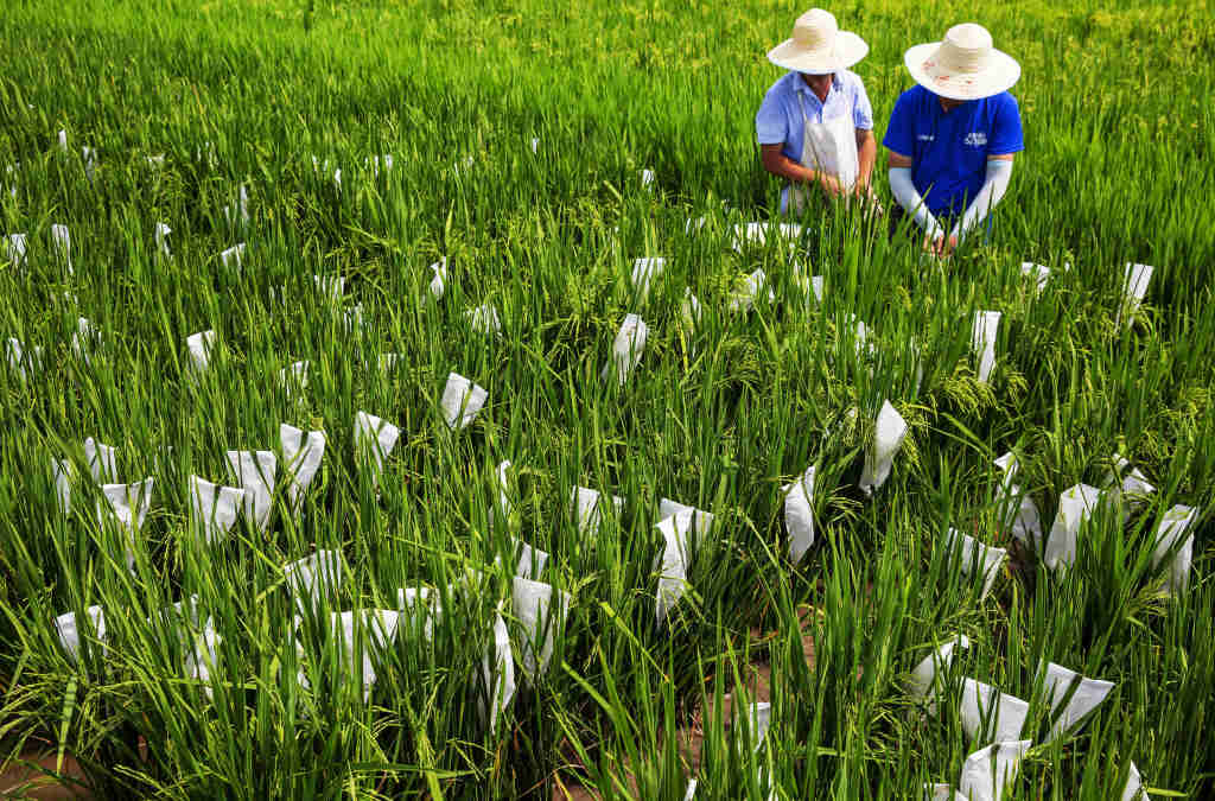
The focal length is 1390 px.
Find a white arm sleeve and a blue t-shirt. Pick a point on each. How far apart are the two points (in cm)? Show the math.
White arm sleeve: pixel (985, 196), depth: about 458.9 cm
Blue t-shirt: pixel (952, 144), depth: about 464.8 cm
Offset across the image: about 20.7 cm
Depth offset = 464.8 - 458.9 = 5.9 cm
Straight-line distance = sqrt(offset across the image^2 + depth offset^2) = sqrt(20.7^2 + 5.9^2) = 21.5 cm
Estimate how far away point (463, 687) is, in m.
2.862
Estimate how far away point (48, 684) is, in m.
2.848
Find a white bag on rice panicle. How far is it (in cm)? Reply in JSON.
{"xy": [498, 671], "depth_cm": 287.3}
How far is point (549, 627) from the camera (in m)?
2.935
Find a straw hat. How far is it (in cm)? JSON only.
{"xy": [962, 64], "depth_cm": 446.3}
